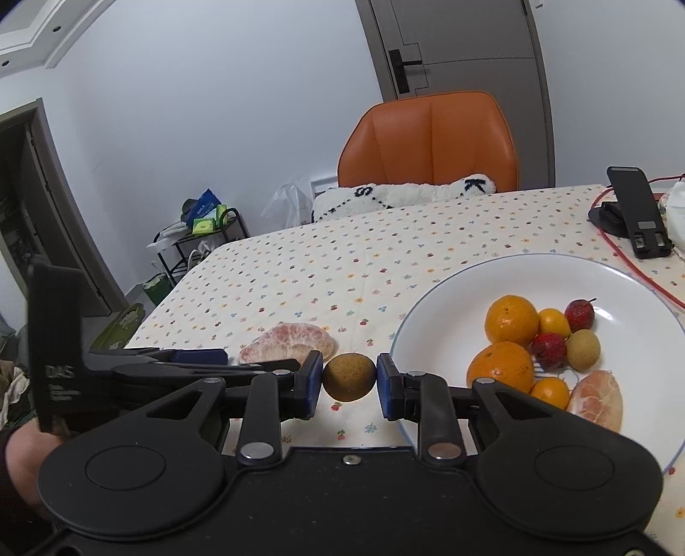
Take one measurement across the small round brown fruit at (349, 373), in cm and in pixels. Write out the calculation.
Physical size ≈ 2.0 cm
Endpoints: (349, 353), (349, 401)
Size in the image = 401 - 353 = 48 px
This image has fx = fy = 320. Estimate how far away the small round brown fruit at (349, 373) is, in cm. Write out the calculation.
Distance from the camera = focal length * physical size / size in the image = 320 * 2.0 / 48 = 13.3 cm
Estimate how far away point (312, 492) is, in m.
0.046
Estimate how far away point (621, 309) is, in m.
0.173
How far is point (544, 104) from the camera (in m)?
1.241
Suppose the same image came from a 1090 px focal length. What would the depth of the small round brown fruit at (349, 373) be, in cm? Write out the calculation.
Distance from the camera = focal length * physical size / size in the image = 1090 * 2.0 / 48 = 45.4 cm
